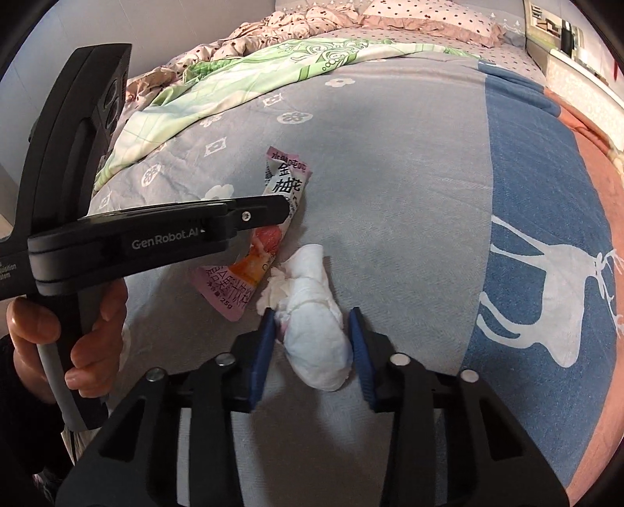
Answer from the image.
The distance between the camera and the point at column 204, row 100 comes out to 0.40m.
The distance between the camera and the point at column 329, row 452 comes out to 0.09m.
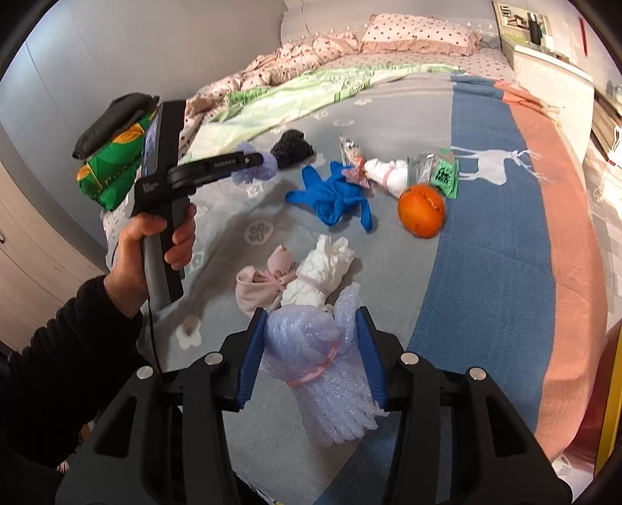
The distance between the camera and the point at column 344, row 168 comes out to 0.32m.
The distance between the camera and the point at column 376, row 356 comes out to 0.08m.
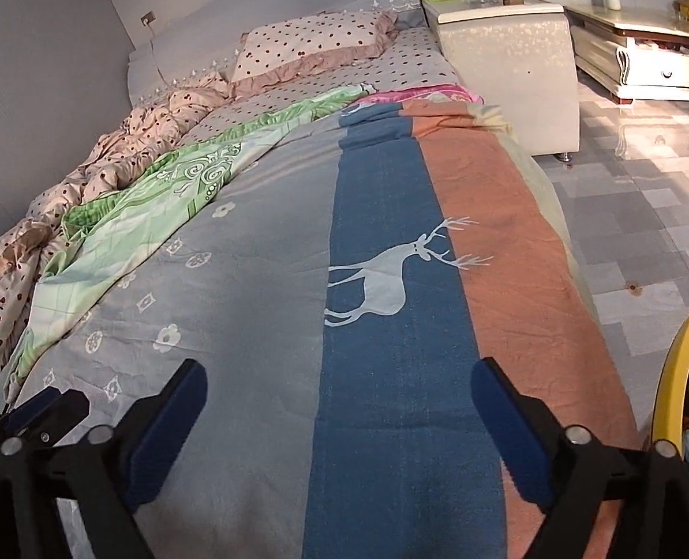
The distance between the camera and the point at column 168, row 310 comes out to 0.45m.
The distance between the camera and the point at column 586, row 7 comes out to 1.28m.
